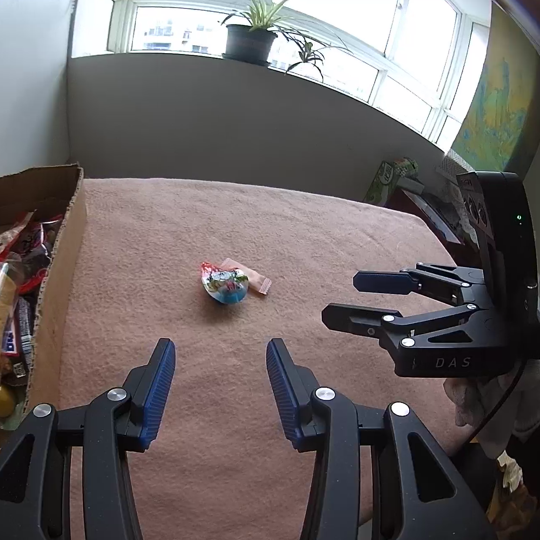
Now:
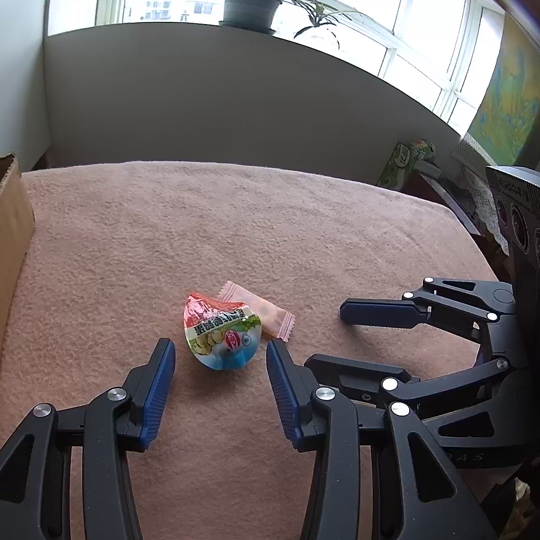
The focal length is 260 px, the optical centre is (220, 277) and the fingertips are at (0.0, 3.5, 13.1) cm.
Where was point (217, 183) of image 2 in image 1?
[219, 196]
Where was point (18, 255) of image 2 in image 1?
[79, 237]
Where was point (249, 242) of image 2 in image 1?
[241, 236]
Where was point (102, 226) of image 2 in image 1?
[140, 221]
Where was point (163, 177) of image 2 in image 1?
[180, 190]
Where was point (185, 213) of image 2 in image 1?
[197, 216]
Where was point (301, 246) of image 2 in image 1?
[279, 240]
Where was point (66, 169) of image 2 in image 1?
[104, 180]
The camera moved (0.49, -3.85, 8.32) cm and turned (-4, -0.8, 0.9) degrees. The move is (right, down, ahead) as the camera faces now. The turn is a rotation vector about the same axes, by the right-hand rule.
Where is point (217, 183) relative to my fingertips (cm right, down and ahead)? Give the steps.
Same point in image 1: (219, 196)
Lens distortion: small
With the camera's turn undone = (219, 196) rotated by (4, 0.8, -0.9) degrees = (221, 176)
Shift in y = 176 - 183 = -7 px, too small to triangulate
Depth by eye: about 23.4 cm
Right of the camera: about -0.4 cm
Down from the camera: about -8.9 cm
From the fingertips = (right, down, depth) - fingertips = (-0.4, -8.9, 23.4) - (0.0, 3.5, 13.1) = (-0.4, -12.4, 10.3) cm
Would closing now pinch that exact spot? no
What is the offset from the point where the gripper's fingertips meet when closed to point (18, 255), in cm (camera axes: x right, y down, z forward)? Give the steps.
Same point in image 1: (79, 237)
Lens distortion: too large to triangulate
Depth by eye: about 13.6 cm
Right of the camera: about -13.7 cm
Down from the camera: about -1.5 cm
From the fingertips = (right, down, depth) - fingertips = (-13.7, -1.5, 13.6) - (0.0, 3.5, 13.1) = (-13.7, -5.0, 0.5) cm
Would closing now pinch that exact spot? no
